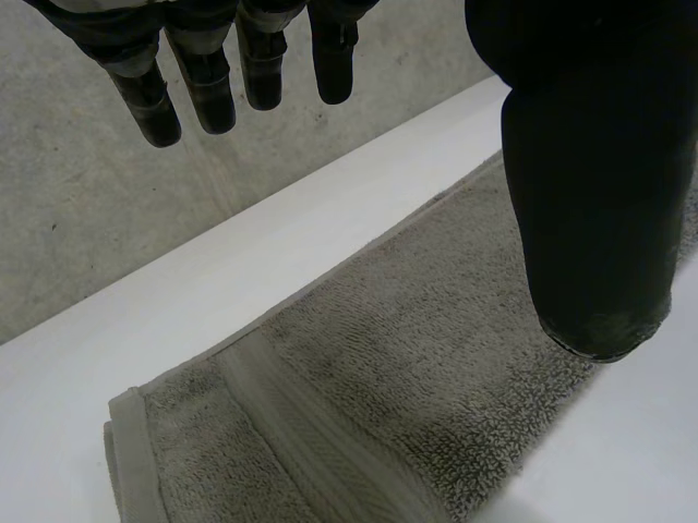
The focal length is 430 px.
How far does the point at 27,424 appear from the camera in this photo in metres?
0.379

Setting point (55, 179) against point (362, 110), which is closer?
point (55, 179)

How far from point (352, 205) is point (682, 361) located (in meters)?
0.385

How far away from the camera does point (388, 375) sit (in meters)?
0.296

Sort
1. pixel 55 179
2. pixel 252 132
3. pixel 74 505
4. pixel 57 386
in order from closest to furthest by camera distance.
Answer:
pixel 74 505 → pixel 57 386 → pixel 55 179 → pixel 252 132

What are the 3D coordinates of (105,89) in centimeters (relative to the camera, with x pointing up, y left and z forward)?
(22.5, 31.3, 54.3)

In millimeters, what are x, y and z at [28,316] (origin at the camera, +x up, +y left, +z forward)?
(-66, 414, 547)

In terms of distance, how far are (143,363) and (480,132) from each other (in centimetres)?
54.0

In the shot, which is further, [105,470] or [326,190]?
[326,190]

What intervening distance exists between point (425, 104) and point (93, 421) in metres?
0.755

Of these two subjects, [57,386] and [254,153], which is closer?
[57,386]

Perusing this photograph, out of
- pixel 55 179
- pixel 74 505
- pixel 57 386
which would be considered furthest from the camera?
pixel 55 179

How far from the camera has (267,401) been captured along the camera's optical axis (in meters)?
0.308

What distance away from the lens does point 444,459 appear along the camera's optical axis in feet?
0.774

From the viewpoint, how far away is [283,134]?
690 mm

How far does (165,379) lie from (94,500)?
10.1cm

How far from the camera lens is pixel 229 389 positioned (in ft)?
1.083

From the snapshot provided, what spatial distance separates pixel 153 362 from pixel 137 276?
0.762 ft

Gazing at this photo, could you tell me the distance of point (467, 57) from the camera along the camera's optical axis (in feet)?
2.878

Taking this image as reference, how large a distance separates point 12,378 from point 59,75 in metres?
0.358

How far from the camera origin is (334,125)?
29.07 inches

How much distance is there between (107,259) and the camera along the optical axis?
1.918ft

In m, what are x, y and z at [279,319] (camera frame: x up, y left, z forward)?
(-0.049, 0.064, 0.388)
